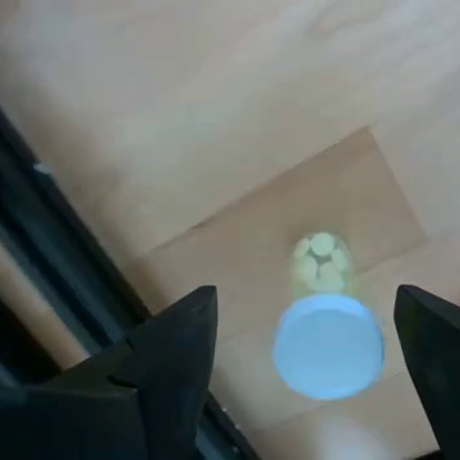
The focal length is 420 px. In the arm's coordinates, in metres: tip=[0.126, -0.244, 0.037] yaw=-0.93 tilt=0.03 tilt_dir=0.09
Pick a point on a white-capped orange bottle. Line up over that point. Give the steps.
White-capped orange bottle: at (325, 335)
Where the gripper would land: (299, 305)
Error right in the image ≈ 0.004 m
Error up in the image ≈ 0.002 m
Image right, in the arm's axes = (cos(yaw), sin(yaw)) = (cos(-0.93), sin(-0.93)) = (0.598, -0.802)
Image up, in the arm's axes = (-sin(yaw), cos(yaw)) = (0.802, 0.598)
Move = error right × image right + error up × image up = 0.004 × (0.598, -0.802) + 0.002 × (0.802, 0.598) = (0.004, -0.002) m
Goal = tip + move = (0.126, -0.244) + (0.004, -0.002) = (0.130, -0.246) m
Length of the move = √(0.004² + (-0.002)²) = 0.004 m
Lined up already (within 0.02 m)? 0.004 < 0.02, so yes
